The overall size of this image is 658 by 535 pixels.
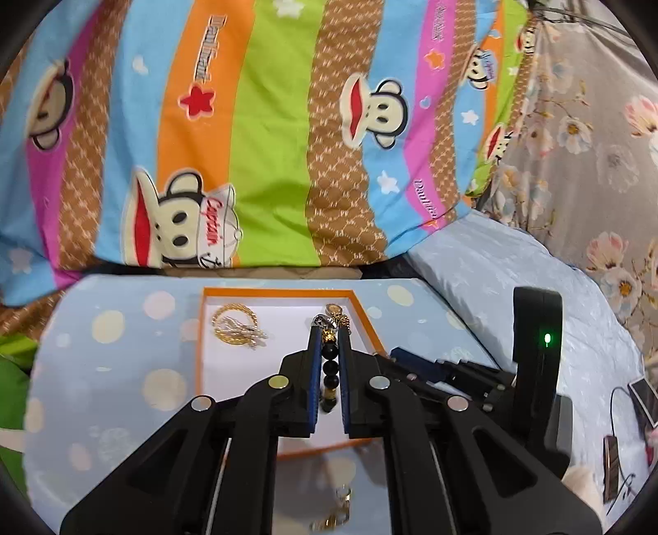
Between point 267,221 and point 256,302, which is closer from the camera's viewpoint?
point 256,302

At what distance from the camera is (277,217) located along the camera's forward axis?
0.459m

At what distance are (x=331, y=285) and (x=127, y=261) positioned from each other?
35.0cm

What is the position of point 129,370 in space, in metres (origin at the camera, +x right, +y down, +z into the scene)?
(-0.216, 0.112, 0.195)

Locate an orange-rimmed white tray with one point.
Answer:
[204,328]

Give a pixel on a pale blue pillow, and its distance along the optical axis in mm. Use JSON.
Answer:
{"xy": [493, 271], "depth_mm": 531}

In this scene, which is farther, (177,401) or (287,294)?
(287,294)

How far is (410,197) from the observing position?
0.599m

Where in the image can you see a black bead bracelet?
(330, 370)

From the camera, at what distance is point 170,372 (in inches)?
8.51

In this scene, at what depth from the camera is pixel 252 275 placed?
428 millimetres

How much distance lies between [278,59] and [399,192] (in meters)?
0.410

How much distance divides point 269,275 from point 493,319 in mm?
416

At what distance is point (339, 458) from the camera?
0.637ft

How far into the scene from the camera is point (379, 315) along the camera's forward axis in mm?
380

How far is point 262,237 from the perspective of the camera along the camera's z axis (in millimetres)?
447

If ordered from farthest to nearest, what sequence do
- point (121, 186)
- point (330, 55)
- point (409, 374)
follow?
point (330, 55) > point (121, 186) > point (409, 374)

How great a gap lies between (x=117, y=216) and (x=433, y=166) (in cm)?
77.6

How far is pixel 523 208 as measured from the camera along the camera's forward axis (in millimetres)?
902

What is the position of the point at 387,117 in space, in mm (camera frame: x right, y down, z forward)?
(143, -362, 527)
